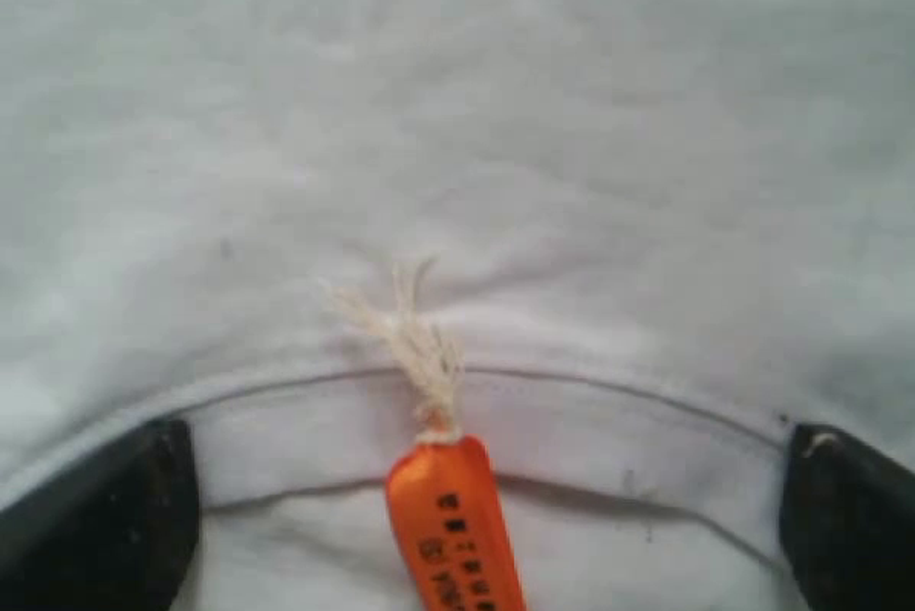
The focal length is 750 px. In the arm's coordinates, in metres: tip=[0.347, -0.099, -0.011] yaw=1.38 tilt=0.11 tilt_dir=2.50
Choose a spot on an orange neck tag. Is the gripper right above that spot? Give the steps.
Orange neck tag: at (458, 548)
Where the gripper would land: (497, 478)
Error right in the image ≈ -0.007 m
Error up in the image ≈ 0.000 m
Image right, in the arm's axes = (cos(yaw), sin(yaw)) = (cos(1.38), sin(1.38)) = (0.190, 0.982)
Image up, in the arm's axes = (-sin(yaw), cos(yaw)) = (-0.982, 0.190)
Move = error right * image right + error up * image up = -0.007 * (0.190, 0.982) + 0.000 * (-0.982, 0.190) = (-0.001, -0.007) m
Goal = tip + move = (0.347, -0.099) + (-0.001, -0.007) = (0.346, -0.106) m
Distance to move = sqrt((-0.001)^2 + (-0.007)^2) = 0.007 m
Lined up (within 0.02 m)? 0.007 < 0.02, so yes
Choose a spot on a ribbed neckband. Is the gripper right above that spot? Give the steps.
Ribbed neckband: at (611, 432)
Where the gripper would land: (497, 478)
Error right in the image ≈ 0.018 m
Error up in the image ≈ 0.007 m
Image right, in the arm's axes = (cos(yaw), sin(yaw)) = (cos(1.38), sin(1.38)) = (0.190, 0.982)
Image up, in the arm's axes = (-sin(yaw), cos(yaw)) = (-0.982, 0.190)
Move = error right * image right + error up * image up = 0.018 * (0.190, 0.982) + 0.007 * (-0.982, 0.190) = (-0.003, 0.019) m
Goal = tip + move = (0.347, -0.099) + (-0.003, 0.019) = (0.344, -0.080) m
Distance to move = sqrt((-0.003)^2 + 0.019^2) = 0.019 m
Lined up (within 0.02 m)? 0.019 < 0.02, so yes
